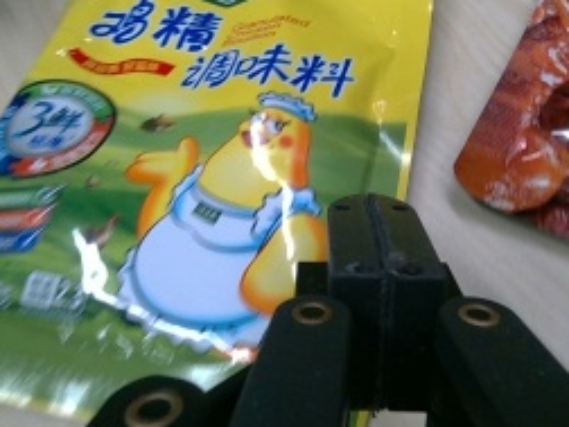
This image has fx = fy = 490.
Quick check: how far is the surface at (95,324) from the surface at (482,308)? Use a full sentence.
The direct distance between the surface at (95,324) and the surface at (482,308) works out to 0.100m.
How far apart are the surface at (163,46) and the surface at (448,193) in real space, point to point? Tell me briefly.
Straight-line distance, the surface at (163,46) to the surface at (448,193): 0.112m.
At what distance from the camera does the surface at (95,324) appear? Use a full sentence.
Measured from the camera, the surface at (95,324) is 0.131m away.
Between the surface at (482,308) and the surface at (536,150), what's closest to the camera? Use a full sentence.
Of the surface at (482,308) and the surface at (536,150), the lower depth value goes to the surface at (482,308).
